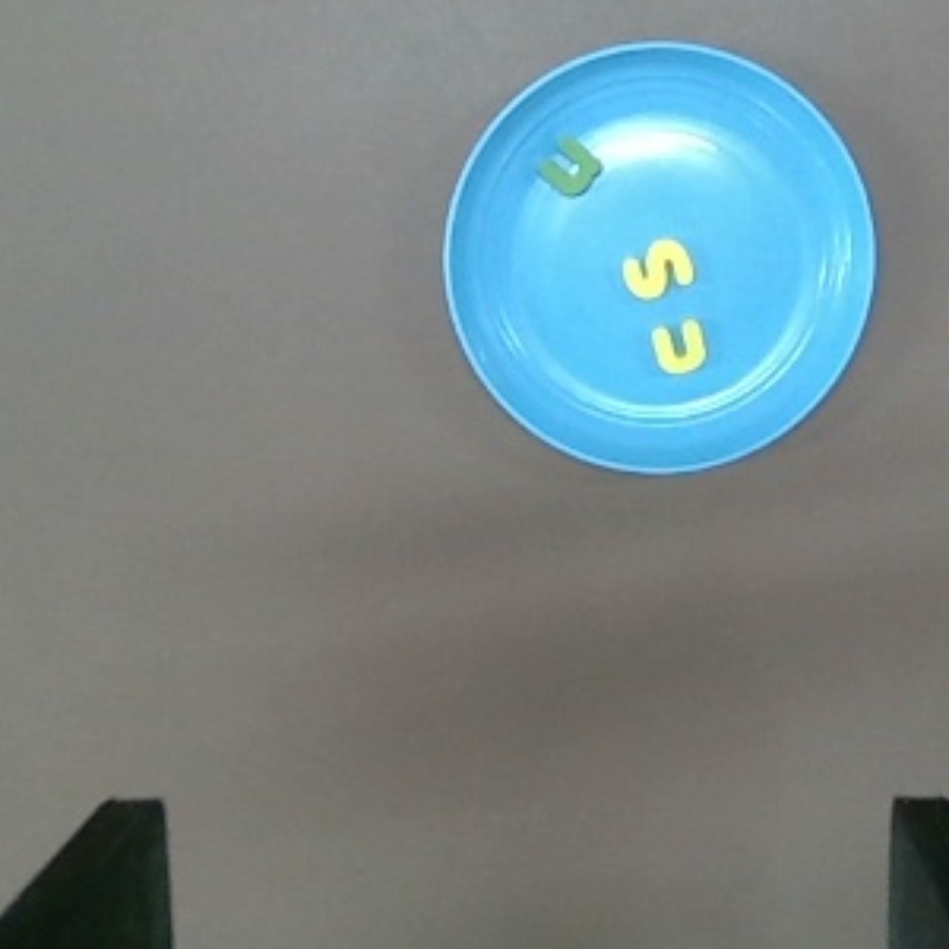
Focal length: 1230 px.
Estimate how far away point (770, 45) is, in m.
0.571
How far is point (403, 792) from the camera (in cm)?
62.3
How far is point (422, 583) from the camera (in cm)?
60.8
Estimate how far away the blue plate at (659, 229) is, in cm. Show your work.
True size ≈ 19.6 cm
Edges: (661, 45), (661, 472)
Size in the image = 472 - 45 = 427 px
Depth = focal length * true size / size in the image = 1230 * 19.6 / 427 = 56.5 cm
